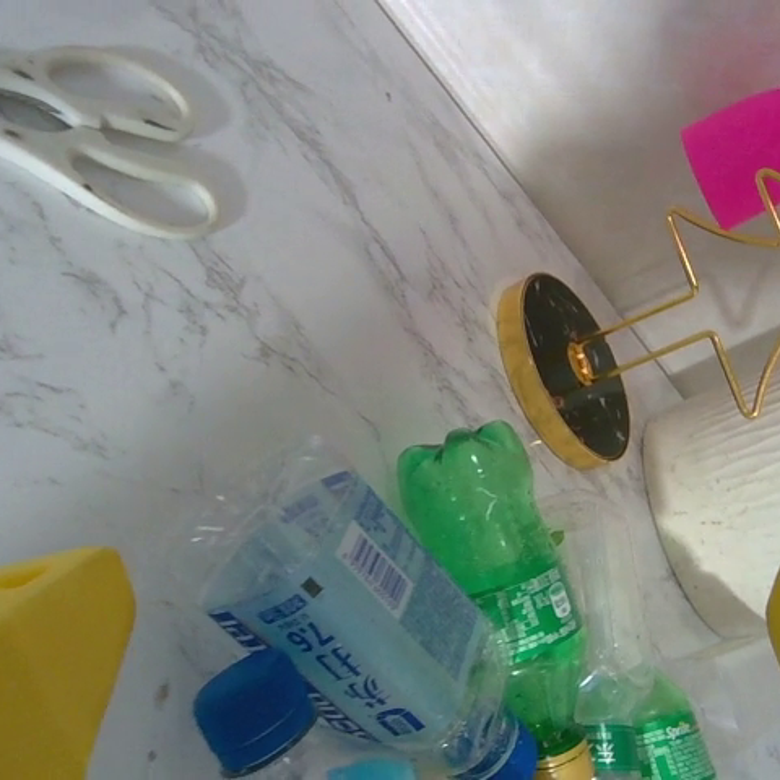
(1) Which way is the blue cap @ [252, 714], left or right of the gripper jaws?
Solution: Left, I think.
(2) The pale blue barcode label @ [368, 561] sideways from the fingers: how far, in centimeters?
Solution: 2.6 cm left to line up with the pale blue barcode label @ [368, 561].
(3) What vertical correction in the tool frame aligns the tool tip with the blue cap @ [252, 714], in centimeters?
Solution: The TCP, moving up or down in the gripper's frame to center on the blue cap @ [252, 714], needs to go 9.4 cm down.
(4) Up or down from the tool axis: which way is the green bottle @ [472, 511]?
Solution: In the end effector's frame, the vertical direction toward the green bottle @ [472, 511] is down.
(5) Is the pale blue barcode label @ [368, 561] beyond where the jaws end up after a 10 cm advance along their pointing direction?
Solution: no
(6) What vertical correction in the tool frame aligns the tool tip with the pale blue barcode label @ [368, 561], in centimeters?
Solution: The up/down offset of the pale blue barcode label @ [368, 561] from the tool axis, in the gripper frame, is 7.5 cm down.
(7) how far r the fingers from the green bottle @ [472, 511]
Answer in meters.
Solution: Estimated at 0.182 m.
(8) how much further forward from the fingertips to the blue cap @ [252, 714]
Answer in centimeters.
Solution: 3.9 cm ahead.
